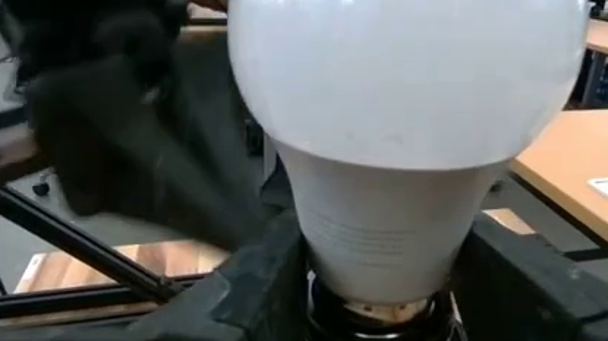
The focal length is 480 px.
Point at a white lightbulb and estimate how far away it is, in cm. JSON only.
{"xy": [409, 2], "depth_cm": 6.2}
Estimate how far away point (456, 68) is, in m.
0.063
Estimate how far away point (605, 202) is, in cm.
72.6
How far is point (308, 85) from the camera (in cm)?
6.7
